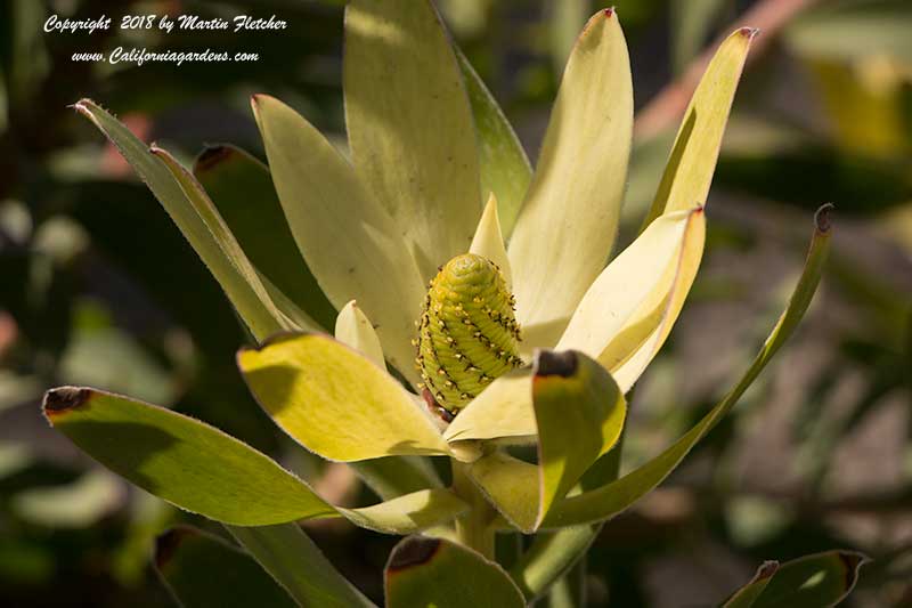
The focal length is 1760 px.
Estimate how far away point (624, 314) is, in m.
0.310
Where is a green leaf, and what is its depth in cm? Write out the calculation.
Location: (214, 465)
Opposite edges: (47, 414), (454, 517)
Apparent size = sqrt((454 - 47)^2 + (517 - 414)^2) = 420 px
Actual size: about 7.0 cm
Depth = focal length * actual size / apparent size = 1760 * 7.0 / 420 = 29.3 cm
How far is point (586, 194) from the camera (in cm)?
33.7
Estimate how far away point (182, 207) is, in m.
0.296
